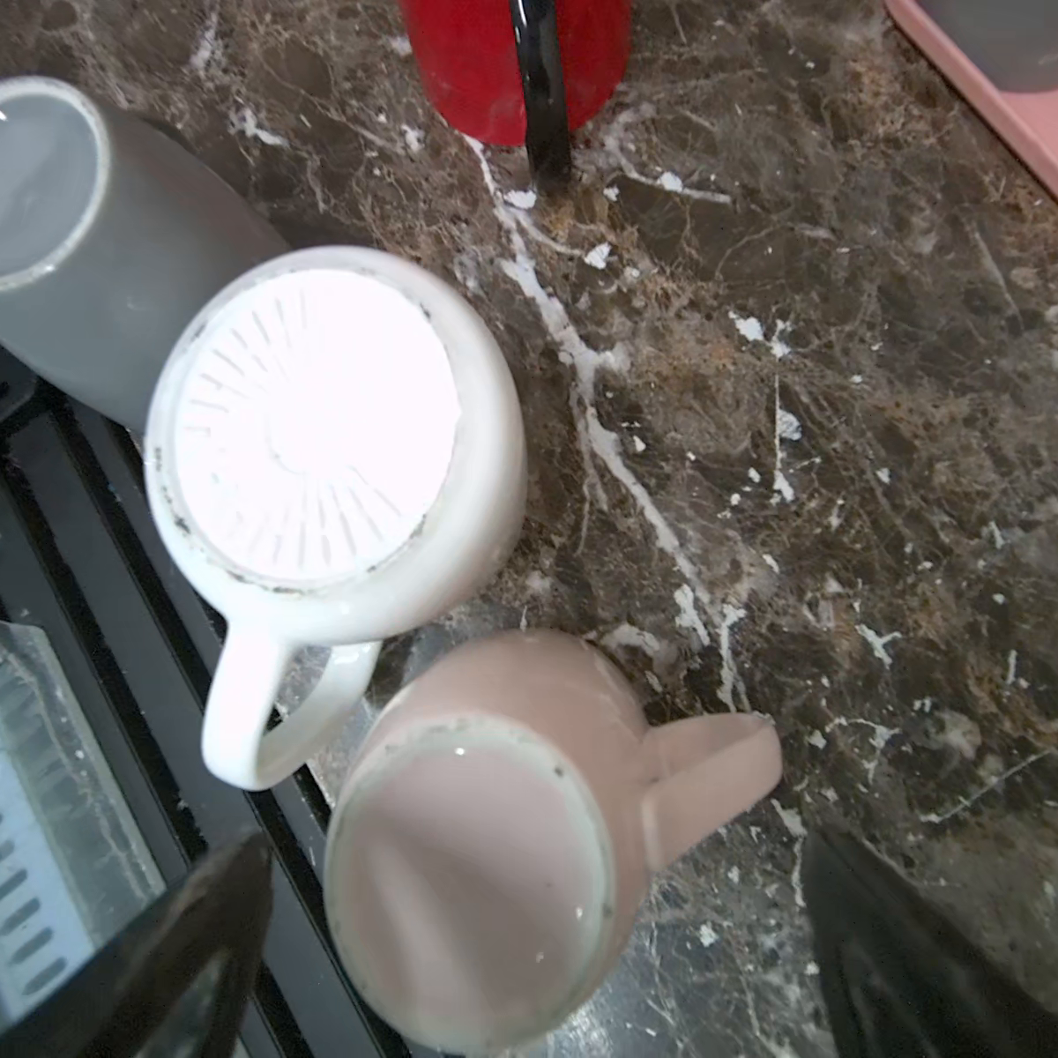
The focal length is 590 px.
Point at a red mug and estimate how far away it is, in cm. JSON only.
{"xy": [521, 63], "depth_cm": 18.1}
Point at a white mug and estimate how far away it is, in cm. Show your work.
Pixel: (333, 446)
Endpoints: (165, 544), (525, 468)
Size in the image = √((525 − 165)² + (544 − 468)²) = 368 px
Real size ≈ 8.5 cm
Depth = focal length × real size ÷ size in the image = 590 × 8.5 ÷ 368 = 13.6 cm
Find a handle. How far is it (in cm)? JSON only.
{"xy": [715, 755], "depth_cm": 14.1}
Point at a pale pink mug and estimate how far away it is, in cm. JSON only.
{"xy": [515, 806], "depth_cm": 10.4}
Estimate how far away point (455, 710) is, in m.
0.109
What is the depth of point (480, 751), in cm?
10.6
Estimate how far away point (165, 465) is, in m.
0.137
